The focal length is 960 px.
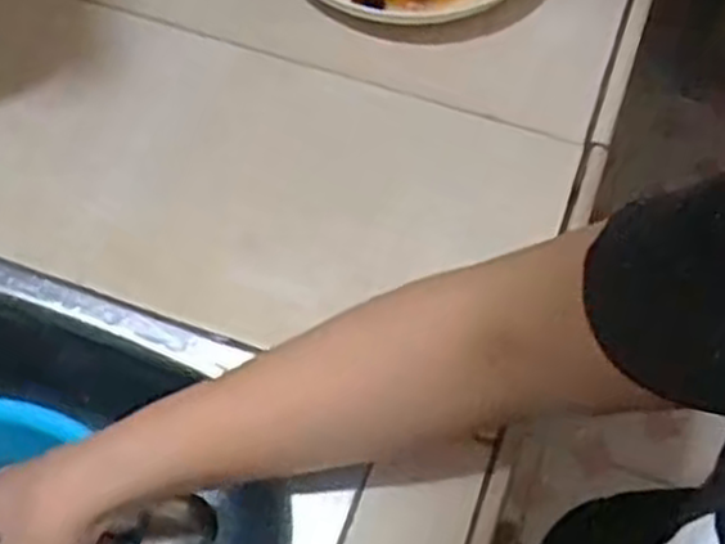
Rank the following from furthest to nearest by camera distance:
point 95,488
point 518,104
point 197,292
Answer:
1. point 518,104
2. point 197,292
3. point 95,488

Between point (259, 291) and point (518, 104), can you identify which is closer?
point (259, 291)

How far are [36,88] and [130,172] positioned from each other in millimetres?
95

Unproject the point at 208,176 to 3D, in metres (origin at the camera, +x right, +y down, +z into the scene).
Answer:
(-0.094, -0.058, 0.582)

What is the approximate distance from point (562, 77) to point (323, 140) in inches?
6.34

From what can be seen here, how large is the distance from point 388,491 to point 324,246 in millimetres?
146

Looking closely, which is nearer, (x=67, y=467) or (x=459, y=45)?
(x=67, y=467)

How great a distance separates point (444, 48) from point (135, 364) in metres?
0.279

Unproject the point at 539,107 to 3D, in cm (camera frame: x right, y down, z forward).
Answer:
(11.3, -10.5, 60.6)

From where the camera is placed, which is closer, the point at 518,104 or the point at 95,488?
the point at 95,488

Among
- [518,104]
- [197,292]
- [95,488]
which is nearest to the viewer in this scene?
[95,488]

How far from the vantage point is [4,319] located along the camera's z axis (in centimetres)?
56.1

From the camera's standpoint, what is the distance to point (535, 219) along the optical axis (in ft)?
1.888

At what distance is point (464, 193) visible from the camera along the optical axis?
58.1 centimetres

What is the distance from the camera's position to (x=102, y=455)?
47.3 cm

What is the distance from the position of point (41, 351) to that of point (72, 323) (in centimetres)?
2.9

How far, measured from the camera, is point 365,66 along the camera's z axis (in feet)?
2.030

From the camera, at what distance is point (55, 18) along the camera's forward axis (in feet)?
2.071

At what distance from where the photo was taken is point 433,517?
497 millimetres

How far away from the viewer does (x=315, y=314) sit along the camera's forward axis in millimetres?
544

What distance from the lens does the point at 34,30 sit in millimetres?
625

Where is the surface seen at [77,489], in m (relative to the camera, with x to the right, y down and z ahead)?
(-0.136, 0.103, 0.469)

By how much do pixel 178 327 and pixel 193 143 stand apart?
0.121m
